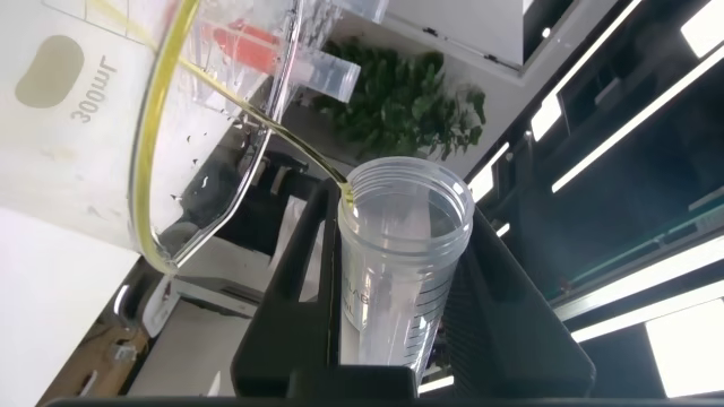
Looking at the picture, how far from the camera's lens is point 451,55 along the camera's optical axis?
2945 millimetres

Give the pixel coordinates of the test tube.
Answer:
(402, 260)

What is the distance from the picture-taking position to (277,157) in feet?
8.28

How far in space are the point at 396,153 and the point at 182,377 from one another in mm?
2422

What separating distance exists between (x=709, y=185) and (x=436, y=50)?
2246 millimetres

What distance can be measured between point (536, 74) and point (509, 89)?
9.35 inches

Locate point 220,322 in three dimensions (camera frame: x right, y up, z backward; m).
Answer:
(-1.130, -0.939, -2.971)

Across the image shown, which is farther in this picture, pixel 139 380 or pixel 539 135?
pixel 539 135

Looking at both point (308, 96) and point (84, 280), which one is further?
point (308, 96)

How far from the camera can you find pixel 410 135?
3.05m

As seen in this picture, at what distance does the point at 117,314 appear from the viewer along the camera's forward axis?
1.63m

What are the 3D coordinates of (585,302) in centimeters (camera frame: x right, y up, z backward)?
(206.4, -86.9, -332.3)

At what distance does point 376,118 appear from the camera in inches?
115.87

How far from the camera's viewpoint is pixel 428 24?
2766 millimetres

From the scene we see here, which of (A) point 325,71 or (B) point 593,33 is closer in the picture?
(A) point 325,71

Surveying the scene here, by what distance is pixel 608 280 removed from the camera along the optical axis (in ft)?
10.04

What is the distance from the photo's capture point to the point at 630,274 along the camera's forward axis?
2816 mm

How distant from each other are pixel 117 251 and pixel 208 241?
5.708 ft
